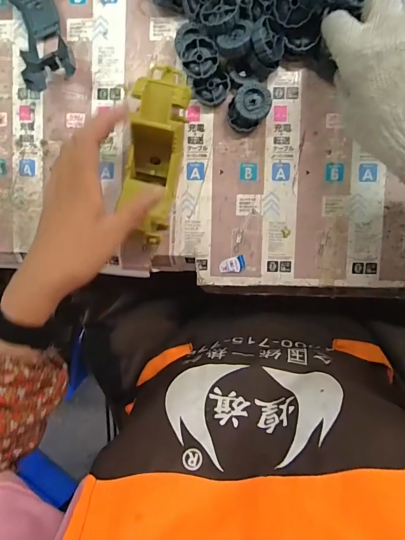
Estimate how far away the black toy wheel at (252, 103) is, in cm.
37.8
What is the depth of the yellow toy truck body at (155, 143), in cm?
36.6
